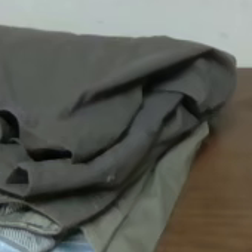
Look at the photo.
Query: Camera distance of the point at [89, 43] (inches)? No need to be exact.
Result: around 19in
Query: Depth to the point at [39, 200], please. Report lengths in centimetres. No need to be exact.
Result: around 31cm
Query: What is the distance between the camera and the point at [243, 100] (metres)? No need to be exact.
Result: around 0.54m
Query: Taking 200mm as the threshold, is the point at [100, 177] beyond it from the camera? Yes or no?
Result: yes
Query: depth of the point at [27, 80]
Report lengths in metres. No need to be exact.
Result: around 0.45m
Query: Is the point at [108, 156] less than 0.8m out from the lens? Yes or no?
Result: yes
